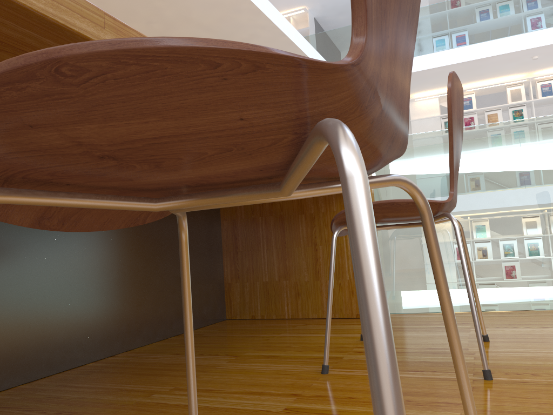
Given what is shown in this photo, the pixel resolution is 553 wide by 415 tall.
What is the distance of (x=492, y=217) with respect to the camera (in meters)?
1.96

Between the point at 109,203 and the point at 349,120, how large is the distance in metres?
0.21

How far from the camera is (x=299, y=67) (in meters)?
0.23

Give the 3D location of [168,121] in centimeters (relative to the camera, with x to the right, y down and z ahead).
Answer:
(-6, -5, 25)

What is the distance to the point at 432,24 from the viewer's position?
274 inches

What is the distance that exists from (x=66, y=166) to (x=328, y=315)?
935mm

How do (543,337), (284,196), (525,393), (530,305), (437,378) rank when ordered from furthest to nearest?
(530,305) → (543,337) → (437,378) → (525,393) → (284,196)

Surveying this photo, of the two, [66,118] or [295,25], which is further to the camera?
[295,25]

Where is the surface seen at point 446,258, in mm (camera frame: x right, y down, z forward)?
(711, 211, 2000)

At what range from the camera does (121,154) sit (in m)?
0.29

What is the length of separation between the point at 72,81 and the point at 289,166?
157 mm

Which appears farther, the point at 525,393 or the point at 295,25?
the point at 295,25

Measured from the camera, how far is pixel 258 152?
297 mm

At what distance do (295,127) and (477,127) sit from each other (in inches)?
76.1

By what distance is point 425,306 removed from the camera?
6.61 feet

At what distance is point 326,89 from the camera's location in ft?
0.84

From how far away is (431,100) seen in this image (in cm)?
796

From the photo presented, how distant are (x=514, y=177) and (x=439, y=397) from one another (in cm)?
131

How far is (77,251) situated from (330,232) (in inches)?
40.7

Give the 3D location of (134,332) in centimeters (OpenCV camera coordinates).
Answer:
(-49, 43, 165)

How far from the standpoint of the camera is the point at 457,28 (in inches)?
268

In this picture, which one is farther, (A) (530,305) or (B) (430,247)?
(A) (530,305)

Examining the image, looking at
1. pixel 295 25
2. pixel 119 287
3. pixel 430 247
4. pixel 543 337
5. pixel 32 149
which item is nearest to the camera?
pixel 32 149
